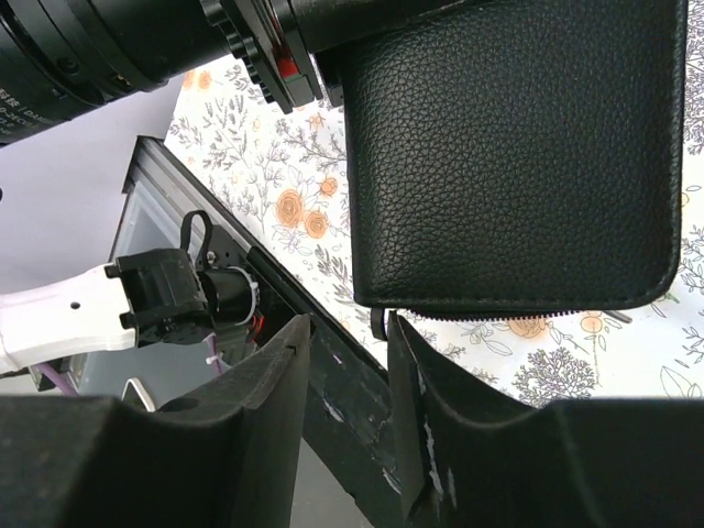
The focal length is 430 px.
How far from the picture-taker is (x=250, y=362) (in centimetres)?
10.0

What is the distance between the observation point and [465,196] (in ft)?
0.420

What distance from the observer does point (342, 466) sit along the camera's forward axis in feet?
1.384

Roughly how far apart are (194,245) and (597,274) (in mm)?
505

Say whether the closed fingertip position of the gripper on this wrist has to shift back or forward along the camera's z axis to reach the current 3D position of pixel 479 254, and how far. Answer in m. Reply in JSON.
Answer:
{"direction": "back", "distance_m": 0.022}

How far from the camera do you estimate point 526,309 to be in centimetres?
12.5

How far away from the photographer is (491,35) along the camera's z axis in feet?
0.403

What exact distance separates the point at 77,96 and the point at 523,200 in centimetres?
14.7

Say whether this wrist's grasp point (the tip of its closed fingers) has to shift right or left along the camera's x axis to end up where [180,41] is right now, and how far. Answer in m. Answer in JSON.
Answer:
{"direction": "left", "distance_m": 0.053}

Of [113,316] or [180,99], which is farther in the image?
[180,99]

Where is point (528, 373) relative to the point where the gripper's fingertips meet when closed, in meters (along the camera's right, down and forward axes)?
(0.129, 0.057, 0.162)

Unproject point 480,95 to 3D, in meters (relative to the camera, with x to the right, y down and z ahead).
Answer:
(0.037, -0.051, 0.125)

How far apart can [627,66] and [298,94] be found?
0.099 m

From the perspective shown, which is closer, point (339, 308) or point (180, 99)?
point (339, 308)

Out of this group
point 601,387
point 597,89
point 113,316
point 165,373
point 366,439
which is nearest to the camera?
point 597,89

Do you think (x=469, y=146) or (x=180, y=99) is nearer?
(x=469, y=146)

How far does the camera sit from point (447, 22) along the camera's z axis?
127 mm

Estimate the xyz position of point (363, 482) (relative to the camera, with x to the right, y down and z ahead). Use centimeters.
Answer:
(1.1, 20.2, 40.7)

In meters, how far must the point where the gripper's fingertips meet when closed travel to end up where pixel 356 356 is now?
0.269

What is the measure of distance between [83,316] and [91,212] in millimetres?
369

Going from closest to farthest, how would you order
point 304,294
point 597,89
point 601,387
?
point 597,89 → point 601,387 → point 304,294

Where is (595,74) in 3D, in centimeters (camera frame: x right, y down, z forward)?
(6.5, -5.2, 11.4)

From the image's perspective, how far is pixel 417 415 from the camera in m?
0.077

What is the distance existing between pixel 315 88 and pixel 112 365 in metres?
0.730

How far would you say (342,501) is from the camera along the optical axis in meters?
0.423

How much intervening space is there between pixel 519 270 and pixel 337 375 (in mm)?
324

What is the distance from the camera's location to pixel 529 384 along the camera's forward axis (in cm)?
31.1
